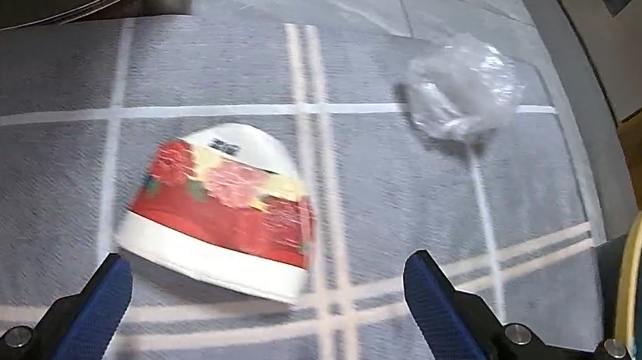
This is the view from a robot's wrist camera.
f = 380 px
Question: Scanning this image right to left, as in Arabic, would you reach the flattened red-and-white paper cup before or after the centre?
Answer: after

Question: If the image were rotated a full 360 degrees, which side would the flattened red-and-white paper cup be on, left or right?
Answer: left

